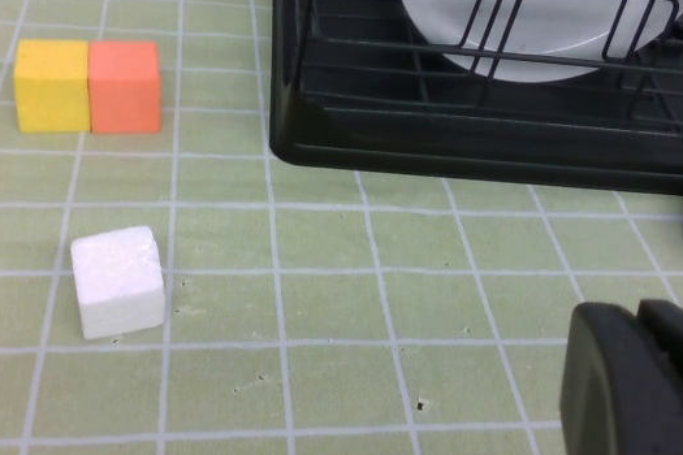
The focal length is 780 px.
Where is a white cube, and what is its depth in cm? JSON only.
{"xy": [117, 274], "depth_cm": 33.6}
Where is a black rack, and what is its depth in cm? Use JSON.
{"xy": [367, 98], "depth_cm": 44.2}
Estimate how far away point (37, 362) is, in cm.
33.2
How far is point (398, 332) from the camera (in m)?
0.367
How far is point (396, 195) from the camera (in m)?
0.442
